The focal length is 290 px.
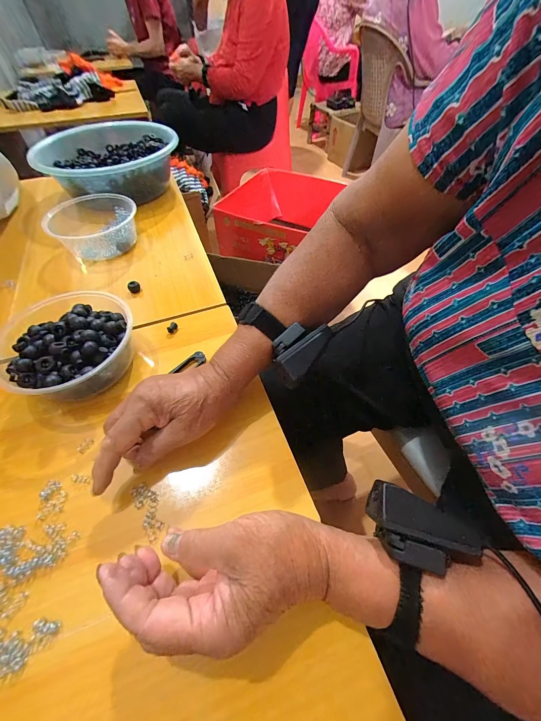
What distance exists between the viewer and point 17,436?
0.980 ft

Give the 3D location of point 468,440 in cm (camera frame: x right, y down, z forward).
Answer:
(15.8, 6.4, 22.7)

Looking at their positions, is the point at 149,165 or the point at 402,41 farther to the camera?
the point at 402,41

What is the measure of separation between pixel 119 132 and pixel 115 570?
0.830 m

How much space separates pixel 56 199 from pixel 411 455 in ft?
2.739

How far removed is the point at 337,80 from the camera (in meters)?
2.014

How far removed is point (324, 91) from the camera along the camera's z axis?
2003 mm

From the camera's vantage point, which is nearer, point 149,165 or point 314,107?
point 149,165

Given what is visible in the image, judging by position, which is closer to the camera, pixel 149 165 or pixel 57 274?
pixel 57 274

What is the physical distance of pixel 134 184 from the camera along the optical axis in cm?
56.5

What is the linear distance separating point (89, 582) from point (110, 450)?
0.103 meters

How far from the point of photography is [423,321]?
0.793 ft

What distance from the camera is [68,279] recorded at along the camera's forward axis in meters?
0.457

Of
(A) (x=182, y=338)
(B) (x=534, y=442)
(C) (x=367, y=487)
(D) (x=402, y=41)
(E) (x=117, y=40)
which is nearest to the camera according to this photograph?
(B) (x=534, y=442)

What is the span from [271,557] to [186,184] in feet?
4.085

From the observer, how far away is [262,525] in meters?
0.188

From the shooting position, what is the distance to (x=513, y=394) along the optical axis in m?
0.190

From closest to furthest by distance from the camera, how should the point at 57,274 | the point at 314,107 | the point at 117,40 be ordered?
the point at 57,274
the point at 117,40
the point at 314,107

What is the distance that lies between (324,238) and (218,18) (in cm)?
204.9

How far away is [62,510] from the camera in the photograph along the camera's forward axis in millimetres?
257

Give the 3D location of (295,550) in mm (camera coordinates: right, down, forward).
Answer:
(16, 122, 183)

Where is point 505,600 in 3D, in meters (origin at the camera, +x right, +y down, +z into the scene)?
(0.146, 0.149, 0.177)

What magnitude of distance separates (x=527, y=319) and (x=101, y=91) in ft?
5.038
